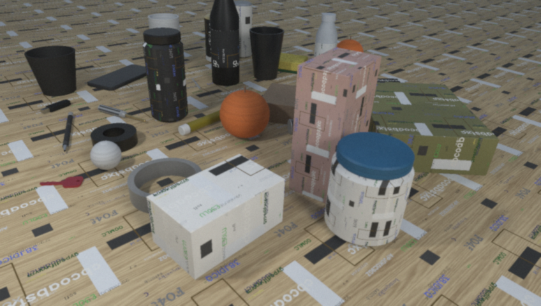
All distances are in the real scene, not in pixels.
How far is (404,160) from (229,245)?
196 millimetres

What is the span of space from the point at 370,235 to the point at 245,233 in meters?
0.132

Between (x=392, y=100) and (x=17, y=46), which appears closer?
(x=392, y=100)

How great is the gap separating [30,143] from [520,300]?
2.175 ft

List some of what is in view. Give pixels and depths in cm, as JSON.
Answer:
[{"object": "cup", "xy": [53, 69], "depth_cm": 72.5}, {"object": "plug", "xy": [55, 106], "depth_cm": 69.6}, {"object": "jar", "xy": [369, 188], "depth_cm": 38.7}, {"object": "box", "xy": [328, 113], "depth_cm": 43.8}]

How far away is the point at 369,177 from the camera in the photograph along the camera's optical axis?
1.262ft

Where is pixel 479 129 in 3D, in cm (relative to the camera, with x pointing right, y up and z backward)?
(29.8, 3.3, -55.8)

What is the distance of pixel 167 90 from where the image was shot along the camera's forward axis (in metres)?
0.642

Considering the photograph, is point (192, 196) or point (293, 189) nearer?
point (192, 196)

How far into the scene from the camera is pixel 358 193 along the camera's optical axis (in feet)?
1.293

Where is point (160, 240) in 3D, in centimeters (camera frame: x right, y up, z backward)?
(-11.5, -9.2, -40.9)

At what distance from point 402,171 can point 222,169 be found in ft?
0.630

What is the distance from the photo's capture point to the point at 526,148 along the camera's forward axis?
64.1 centimetres

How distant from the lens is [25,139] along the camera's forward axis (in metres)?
0.609

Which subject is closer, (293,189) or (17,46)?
(293,189)

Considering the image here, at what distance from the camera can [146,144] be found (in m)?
0.609

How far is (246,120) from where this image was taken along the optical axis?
0.594 m

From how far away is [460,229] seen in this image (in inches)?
18.17
